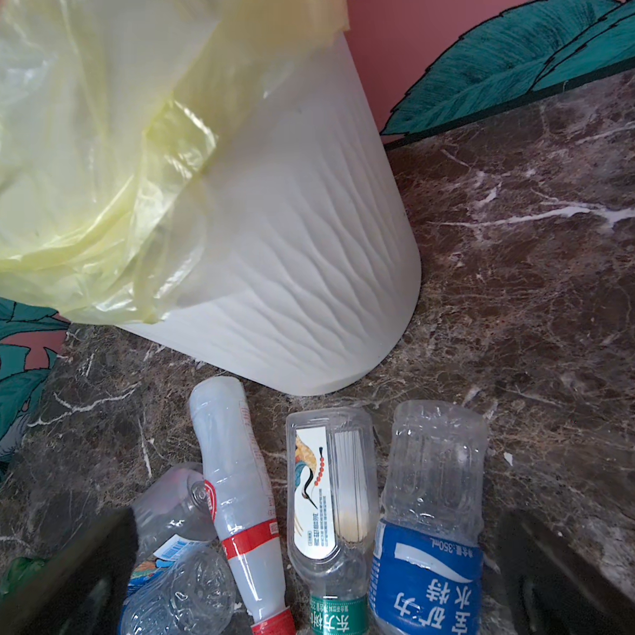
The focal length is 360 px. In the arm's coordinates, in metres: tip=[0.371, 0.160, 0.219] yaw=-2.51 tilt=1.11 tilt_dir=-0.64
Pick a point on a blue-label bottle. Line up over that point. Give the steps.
Blue-label bottle: pixel (428, 548)
Going straight down, the gripper lands at: (447, 550)
Offset right in the picture ≈ -0.009 m
Offset up in the picture ≈ 0.001 m
Picture right, in the arm's axes = (cos(yaw), sin(yaw)) = (cos(-2.51), sin(-2.51)) = (-0.807, -0.590)
Picture up, in the arm's axes = (-sin(yaw), cos(yaw)) = (0.590, -0.807)
Move = offset right * picture right + offset up * picture up = -0.009 * (-0.807, -0.590) + 0.001 * (0.590, -0.807) = (0.008, 0.005) m
Goal = tip + move = (0.371, 0.160) + (0.008, 0.005) = (0.379, 0.165) m
Distance to move = sqrt(0.008^2 + 0.005^2) = 0.009 m
Lined up to begin with (within 0.02 m)? 0.009 < 0.02, so yes
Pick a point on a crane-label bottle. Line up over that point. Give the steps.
Crane-label bottle: pixel (330, 491)
Going straight down, the gripper lands at: (447, 550)
Offset right in the picture ≈ -0.070 m
Offset up in the picture ≈ 0.033 m
Picture right, in the arm's axes = (cos(yaw), sin(yaw)) = (cos(-2.51), sin(-2.51)) = (-0.807, -0.590)
Picture up, in the arm's axes = (-sin(yaw), cos(yaw)) = (0.590, -0.807)
Move = offset right * picture right + offset up * picture up = -0.070 * (-0.807, -0.590) + 0.033 * (0.590, -0.807) = (0.076, 0.015) m
Goal = tip + move = (0.371, 0.160) + (0.076, 0.015) = (0.447, 0.175) m
Distance to move = sqrt(0.076^2 + 0.015^2) = 0.077 m
Lined up to begin with (within 0.02 m)? 0.077 >= 0.02, so no
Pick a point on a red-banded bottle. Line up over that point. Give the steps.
Red-banded bottle: pixel (243, 491)
Going straight down, the gripper lands at: (447, 550)
Offset right in the picture ≈ -0.156 m
Offset up in the picture ≈ 0.040 m
Picture right, in the arm's axes = (cos(yaw), sin(yaw)) = (cos(-2.51), sin(-2.51)) = (-0.807, -0.590)
Picture up, in the arm's axes = (-sin(yaw), cos(yaw)) = (0.590, -0.807)
Move = offset right * picture right + offset up * picture up = -0.156 * (-0.807, -0.590) + 0.040 * (0.590, -0.807) = (0.149, 0.060) m
Goal = tip + move = (0.371, 0.160) + (0.149, 0.060) = (0.520, 0.220) m
Distance to move = sqrt(0.149^2 + 0.060^2) = 0.161 m
Lined up to begin with (within 0.02 m)? 0.161 >= 0.02, so no
